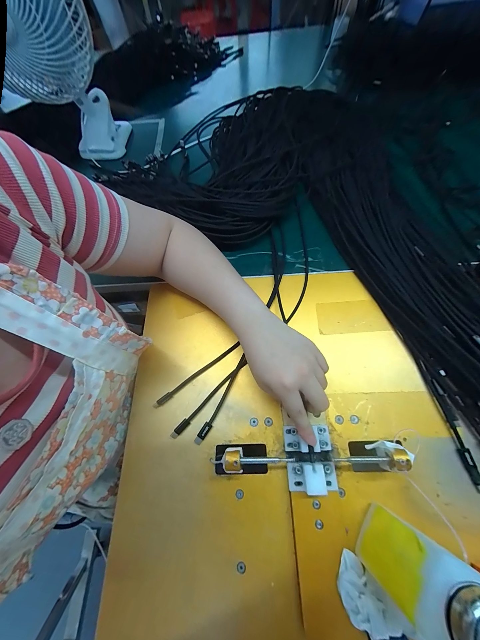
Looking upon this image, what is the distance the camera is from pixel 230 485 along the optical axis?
0.257m

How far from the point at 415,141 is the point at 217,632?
89.0 cm

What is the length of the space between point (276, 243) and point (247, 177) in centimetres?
14.0

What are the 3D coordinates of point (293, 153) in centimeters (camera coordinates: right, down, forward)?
(10.2, -31.8, 43.6)

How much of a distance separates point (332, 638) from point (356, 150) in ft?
2.272

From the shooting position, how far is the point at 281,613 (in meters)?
0.212

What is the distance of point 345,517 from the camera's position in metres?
0.237

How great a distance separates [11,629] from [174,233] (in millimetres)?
1068

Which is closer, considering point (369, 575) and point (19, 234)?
point (19, 234)

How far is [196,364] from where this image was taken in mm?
314

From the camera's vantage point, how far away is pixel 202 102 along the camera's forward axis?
0.704 meters

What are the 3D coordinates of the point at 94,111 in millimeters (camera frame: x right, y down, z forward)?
(-327, -466, 510)

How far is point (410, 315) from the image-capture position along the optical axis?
12.17 inches

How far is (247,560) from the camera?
9.08 inches

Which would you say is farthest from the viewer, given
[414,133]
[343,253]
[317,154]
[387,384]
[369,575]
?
[414,133]

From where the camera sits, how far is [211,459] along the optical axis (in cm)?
26.8

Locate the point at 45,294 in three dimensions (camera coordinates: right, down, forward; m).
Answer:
(-0.158, -0.020, 0.185)

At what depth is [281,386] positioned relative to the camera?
225 millimetres

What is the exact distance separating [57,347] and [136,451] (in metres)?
0.162

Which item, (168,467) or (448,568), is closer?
(448,568)

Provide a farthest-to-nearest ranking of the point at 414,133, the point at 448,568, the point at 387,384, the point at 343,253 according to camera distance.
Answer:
1. the point at 414,133
2. the point at 343,253
3. the point at 387,384
4. the point at 448,568

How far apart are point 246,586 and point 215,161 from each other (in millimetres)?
676

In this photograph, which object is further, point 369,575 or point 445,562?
point 369,575
